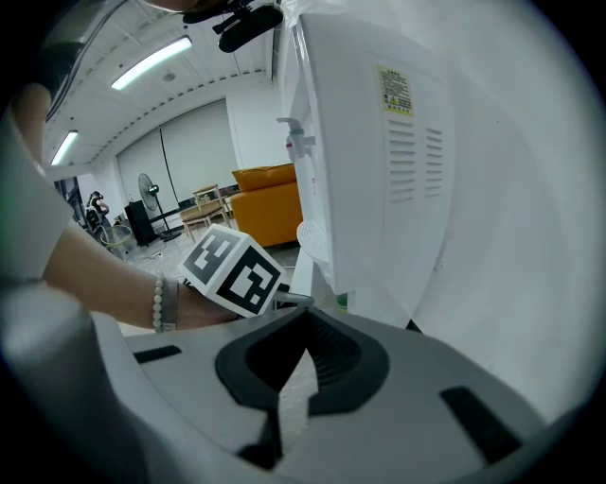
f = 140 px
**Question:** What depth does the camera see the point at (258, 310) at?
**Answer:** 13 cm

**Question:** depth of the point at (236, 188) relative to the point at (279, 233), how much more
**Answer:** 184 cm

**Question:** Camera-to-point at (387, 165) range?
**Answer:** 17 cm

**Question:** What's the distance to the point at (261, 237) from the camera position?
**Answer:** 96 cm

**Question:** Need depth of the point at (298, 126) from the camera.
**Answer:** 20 cm

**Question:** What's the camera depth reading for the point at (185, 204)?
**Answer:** 268 cm

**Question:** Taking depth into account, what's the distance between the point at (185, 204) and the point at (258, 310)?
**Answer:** 387 cm

